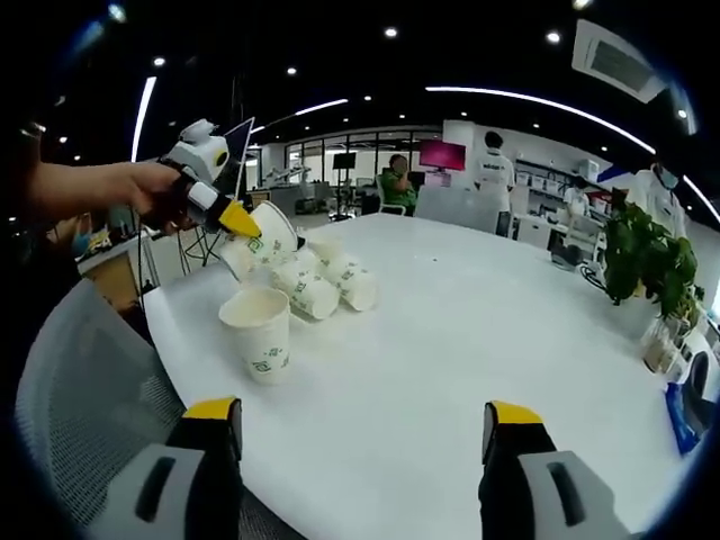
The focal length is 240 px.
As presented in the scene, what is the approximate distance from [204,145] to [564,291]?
804mm

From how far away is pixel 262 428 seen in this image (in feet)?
0.60

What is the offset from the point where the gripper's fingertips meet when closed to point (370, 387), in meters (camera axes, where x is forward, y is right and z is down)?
(0.112, -0.001, 0.053)

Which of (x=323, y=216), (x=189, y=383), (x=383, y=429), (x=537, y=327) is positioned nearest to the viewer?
(x=383, y=429)

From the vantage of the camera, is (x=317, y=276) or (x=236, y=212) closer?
(x=236, y=212)

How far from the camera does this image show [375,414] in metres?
0.21

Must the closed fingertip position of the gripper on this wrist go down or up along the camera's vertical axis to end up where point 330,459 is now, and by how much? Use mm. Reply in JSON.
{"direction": "down", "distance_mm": 91}

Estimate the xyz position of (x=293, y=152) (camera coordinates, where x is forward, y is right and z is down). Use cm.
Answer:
(513.0, -171.1, -340.6)

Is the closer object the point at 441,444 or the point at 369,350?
the point at 441,444

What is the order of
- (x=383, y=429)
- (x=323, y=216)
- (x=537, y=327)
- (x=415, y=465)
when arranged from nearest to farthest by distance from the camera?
(x=415, y=465)
(x=383, y=429)
(x=537, y=327)
(x=323, y=216)

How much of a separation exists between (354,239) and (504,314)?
533 mm

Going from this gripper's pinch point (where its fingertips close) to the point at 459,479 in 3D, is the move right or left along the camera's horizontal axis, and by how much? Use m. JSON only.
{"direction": "right", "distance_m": 0.071}

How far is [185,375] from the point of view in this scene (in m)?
0.22

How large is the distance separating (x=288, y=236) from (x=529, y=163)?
5.09 m

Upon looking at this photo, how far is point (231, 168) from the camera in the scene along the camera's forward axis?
0.54m

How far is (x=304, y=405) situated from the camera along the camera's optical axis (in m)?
0.21

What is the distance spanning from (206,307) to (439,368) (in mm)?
394

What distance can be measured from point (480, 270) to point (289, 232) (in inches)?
19.37

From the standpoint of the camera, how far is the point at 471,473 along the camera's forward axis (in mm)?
140

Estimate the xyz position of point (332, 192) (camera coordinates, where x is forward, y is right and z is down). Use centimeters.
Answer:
(489.1, -62.1, -206.4)

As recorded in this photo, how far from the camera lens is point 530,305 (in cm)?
39.9

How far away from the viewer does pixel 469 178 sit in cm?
391.4

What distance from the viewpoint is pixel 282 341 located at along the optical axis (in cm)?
22.9

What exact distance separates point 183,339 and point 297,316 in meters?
0.19

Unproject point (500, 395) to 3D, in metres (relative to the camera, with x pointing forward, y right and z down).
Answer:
(0.216, 0.159, 0.124)

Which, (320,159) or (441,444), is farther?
(320,159)

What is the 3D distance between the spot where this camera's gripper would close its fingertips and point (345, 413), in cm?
10.8
